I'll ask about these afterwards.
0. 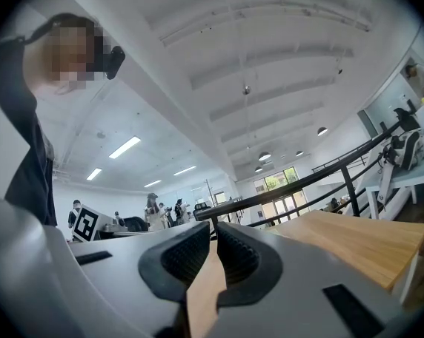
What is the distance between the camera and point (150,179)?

6.59 m.

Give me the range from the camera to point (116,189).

5.15 m.

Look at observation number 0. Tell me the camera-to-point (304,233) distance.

0.46 m.

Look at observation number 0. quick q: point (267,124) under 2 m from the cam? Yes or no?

No.

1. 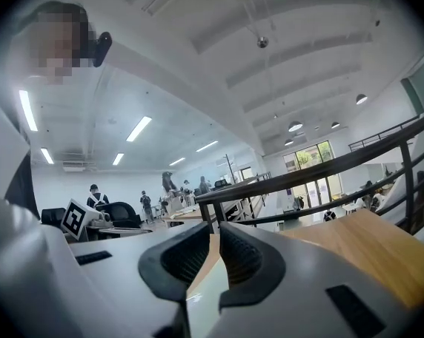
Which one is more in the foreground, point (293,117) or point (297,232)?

Point (297,232).

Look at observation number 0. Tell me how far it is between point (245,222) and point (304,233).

3.76 m.

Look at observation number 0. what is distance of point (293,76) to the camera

2.50 m.

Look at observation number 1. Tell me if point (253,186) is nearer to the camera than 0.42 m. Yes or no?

No.

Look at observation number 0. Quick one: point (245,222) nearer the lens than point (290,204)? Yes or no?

Yes.

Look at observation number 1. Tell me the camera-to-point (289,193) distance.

6.62 m.

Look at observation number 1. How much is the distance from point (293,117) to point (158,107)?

6.64 m.

